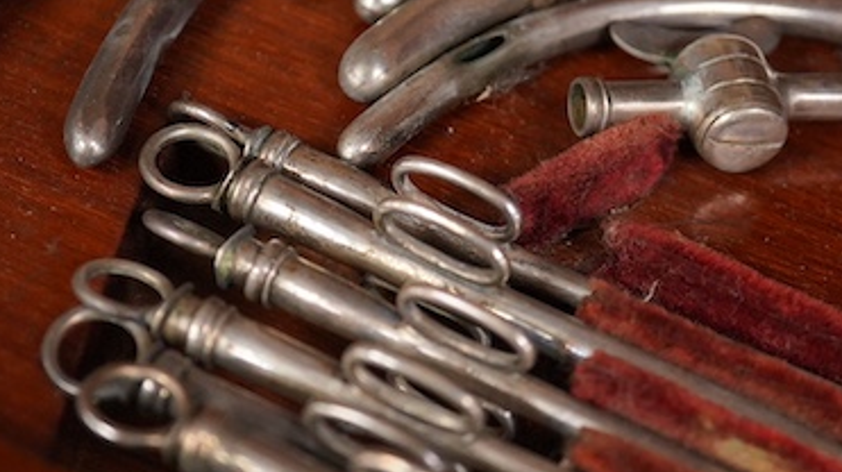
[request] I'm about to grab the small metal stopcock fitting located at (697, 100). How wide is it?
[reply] ~1.5 cm.
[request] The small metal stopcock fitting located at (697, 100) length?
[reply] ~2.8 cm.
